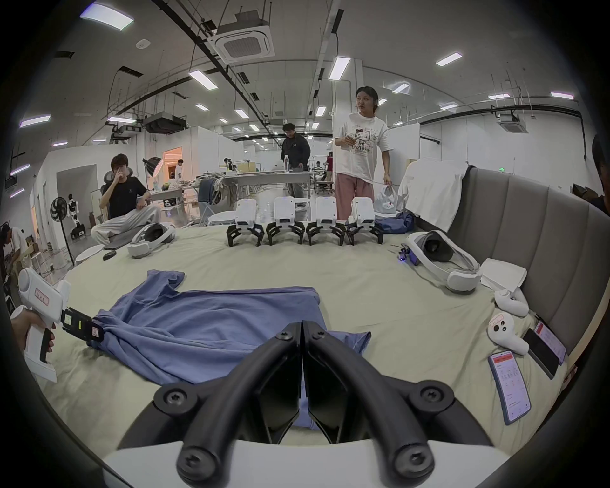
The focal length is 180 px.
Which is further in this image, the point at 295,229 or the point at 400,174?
the point at 400,174

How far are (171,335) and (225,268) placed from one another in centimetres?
29.3

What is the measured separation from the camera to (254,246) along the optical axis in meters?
0.704

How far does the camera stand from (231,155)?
6.982 metres

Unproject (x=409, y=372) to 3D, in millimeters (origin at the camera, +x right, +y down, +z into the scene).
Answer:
(167, 206, 209)

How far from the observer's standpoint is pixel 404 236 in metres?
0.766

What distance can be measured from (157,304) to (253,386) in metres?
0.458

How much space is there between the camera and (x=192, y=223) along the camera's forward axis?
2.680m

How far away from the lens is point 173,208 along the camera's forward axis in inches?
185.23

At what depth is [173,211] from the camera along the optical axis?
4.529m

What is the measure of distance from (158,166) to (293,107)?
6013mm

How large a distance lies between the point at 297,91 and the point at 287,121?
1718 mm

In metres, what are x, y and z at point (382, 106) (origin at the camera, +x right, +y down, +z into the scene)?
(3.144, -5.619, 5.496)

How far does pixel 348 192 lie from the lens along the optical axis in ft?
5.039

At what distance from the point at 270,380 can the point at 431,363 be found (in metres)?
0.311

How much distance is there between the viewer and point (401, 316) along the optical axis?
0.329 m

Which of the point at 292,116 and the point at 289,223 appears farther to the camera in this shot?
the point at 292,116

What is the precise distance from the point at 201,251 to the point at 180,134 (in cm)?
771.0

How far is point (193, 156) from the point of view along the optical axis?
18.215 ft

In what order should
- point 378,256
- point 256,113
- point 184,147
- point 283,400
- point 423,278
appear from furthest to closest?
1. point 256,113
2. point 184,147
3. point 378,256
4. point 423,278
5. point 283,400

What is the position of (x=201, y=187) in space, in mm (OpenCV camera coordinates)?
(-1341, -734, 2003)

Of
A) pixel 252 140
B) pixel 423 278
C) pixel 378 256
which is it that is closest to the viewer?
pixel 423 278

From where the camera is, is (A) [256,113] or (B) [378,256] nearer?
(B) [378,256]
